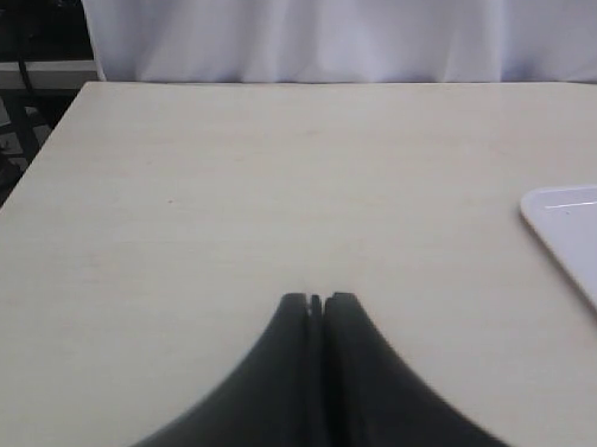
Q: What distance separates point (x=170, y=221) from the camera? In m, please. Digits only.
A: 0.463
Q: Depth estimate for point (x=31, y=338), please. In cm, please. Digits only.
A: 36.9
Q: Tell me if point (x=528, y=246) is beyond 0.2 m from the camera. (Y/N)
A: Y
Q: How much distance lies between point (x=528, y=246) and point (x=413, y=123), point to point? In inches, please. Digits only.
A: 8.4
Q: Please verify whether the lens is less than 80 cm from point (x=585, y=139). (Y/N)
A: Y
